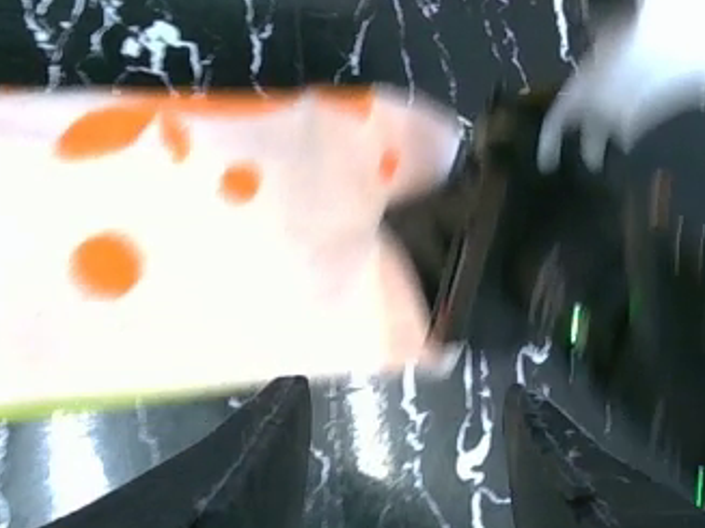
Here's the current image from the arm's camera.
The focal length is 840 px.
In the pointing direction, the distance still to close between the jaws and the towel seen at (57,251) is 5.0 inches.
The lateral move that lines the hand up with the towel seen at (57,251) is 5.2 inches to the left.
